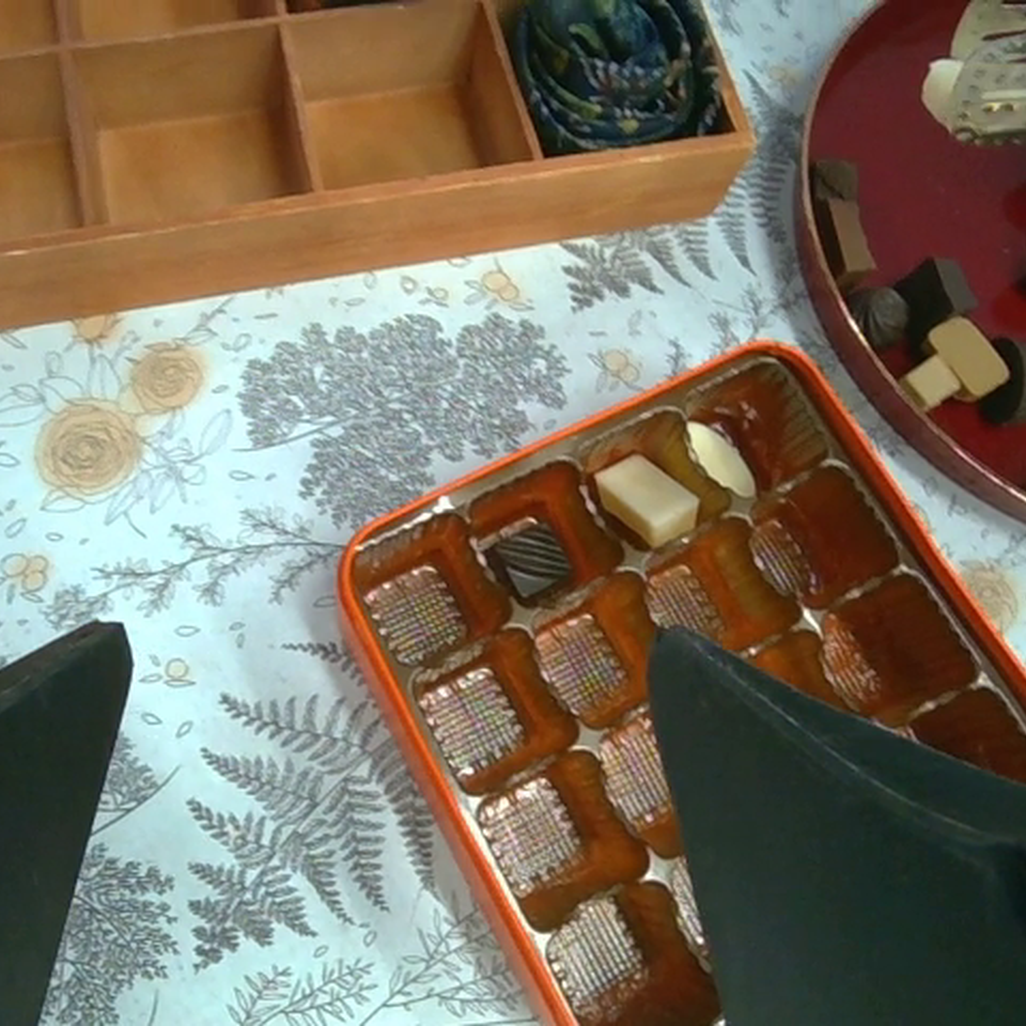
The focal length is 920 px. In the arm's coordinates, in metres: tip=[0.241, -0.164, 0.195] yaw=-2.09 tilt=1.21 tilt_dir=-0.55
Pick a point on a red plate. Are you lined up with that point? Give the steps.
Red plate: pixel (954, 204)
Where the gripper would land if it went straight down: (363, 750)
Offset right in the image ~ 0.262 m
Offset up in the image ~ 0.239 m
Image right, in the arm's axes = (cos(yaw), sin(yaw)) = (cos(-2.09), sin(-2.09)) = (-0.496, -0.868)
Image up, in the arm's axes = (-sin(yaw), cos(yaw)) = (0.868, -0.496)
Move = offset right * image right + offset up * image up = 0.262 * (-0.496, -0.868) + 0.239 * (0.868, -0.496) = (0.077, -0.346) m
New position = tip + move = (0.241, -0.164) + (0.077, -0.346) = (0.318, -0.510) m
Length of the move = sqrt(0.077**2 + (-0.346)**2) = 0.354 m
Lined up (within 0.02 m)? 0.354 >= 0.02, so no
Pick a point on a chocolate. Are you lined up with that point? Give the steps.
Chocolate: pixel (1012, 405)
Where the gripper would land if it went straight down: (363, 750)
Offset right in the image ~ 0.255 m
Offset up in the image ~ 0.132 m
Image right, in the arm's axes = (cos(yaw), sin(yaw)) = (cos(-2.09), sin(-2.09)) = (-0.496, -0.868)
Image up, in the arm's axes = (-sin(yaw), cos(yaw)) = (0.868, -0.496)
Move = offset right * image right + offset up * image up = 0.255 * (-0.496, -0.868) + 0.132 * (0.868, -0.496) = (-0.012, -0.287) m
New position = tip + move = (0.241, -0.164) + (-0.012, -0.287) = (0.229, -0.451) m
Length of the move = sqrt((-0.012)**2 + (-0.287)**2) = 0.287 m
Lined up (within 0.02 m)? 0.287 >= 0.02, so no
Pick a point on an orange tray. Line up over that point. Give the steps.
Orange tray: pixel (809, 576)
Where the gripper would land if it went straight down: (363, 750)
Offset right in the image ~ 0.161 m
Offset up in the image ~ 0.060 m
Image right, in the arm's axes = (cos(yaw), sin(yaw)) = (cos(-2.09), sin(-2.09)) = (-0.496, -0.868)
Image up, in the arm's axes = (-sin(yaw), cos(yaw)) = (0.868, -0.496)
Move = offset right * image right + offset up * image up = 0.161 * (-0.496, -0.868) + 0.060 * (0.868, -0.496) = (-0.028, -0.170) m
New position = tip + move = (0.241, -0.164) + (-0.028, -0.170) = (0.213, -0.334) m
Length of the move = sqrt((-0.028)**2 + (-0.170)**2) = 0.172 m
Lined up already (within 0.02 m)? 0.172 >= 0.02, so no
